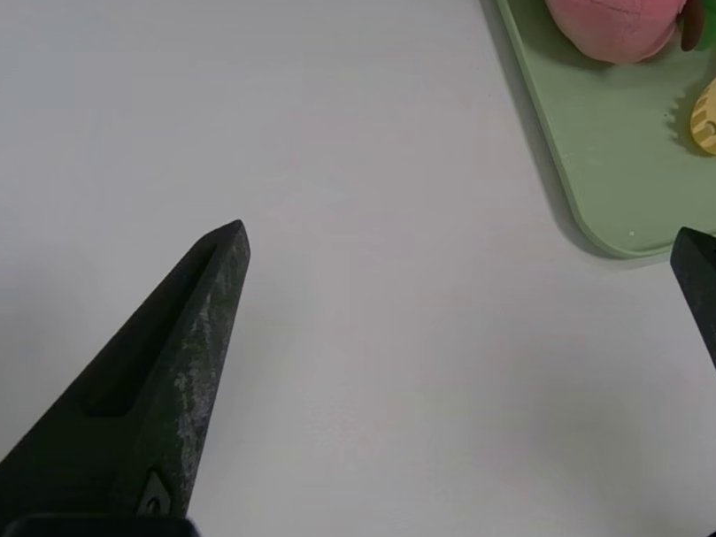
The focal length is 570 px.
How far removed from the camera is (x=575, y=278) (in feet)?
0.990

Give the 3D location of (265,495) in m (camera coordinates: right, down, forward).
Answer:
(-0.041, 0.103, 0.263)

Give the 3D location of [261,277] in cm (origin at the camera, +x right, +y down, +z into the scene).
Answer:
(-4.7, 0.4, 29.2)

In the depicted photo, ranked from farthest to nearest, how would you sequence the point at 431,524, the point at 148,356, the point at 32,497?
1. the point at 431,524
2. the point at 148,356
3. the point at 32,497

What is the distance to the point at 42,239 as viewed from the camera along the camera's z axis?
11.41 inches

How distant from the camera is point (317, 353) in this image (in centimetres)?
28.2

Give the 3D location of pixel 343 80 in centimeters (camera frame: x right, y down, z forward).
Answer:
(-0.7, -10.7, 32.6)

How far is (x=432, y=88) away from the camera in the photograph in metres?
0.329

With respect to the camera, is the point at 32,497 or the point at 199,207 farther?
the point at 199,207

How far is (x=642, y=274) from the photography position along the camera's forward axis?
305 mm

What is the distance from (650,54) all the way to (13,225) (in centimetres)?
35.4

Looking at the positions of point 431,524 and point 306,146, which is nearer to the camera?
point 431,524

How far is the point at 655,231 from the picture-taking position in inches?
12.23

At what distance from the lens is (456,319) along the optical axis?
29.1 cm

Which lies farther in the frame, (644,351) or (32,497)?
(644,351)

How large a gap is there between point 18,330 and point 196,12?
19.4cm

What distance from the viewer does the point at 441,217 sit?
0.307 m

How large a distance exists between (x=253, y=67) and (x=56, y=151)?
11.0 cm

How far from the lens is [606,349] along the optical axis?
0.957 ft

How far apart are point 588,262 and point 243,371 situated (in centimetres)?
19.0

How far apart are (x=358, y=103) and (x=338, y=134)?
0.91 inches

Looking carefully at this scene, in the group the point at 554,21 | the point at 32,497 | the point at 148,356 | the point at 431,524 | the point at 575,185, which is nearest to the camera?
the point at 32,497

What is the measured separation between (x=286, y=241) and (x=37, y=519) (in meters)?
0.235
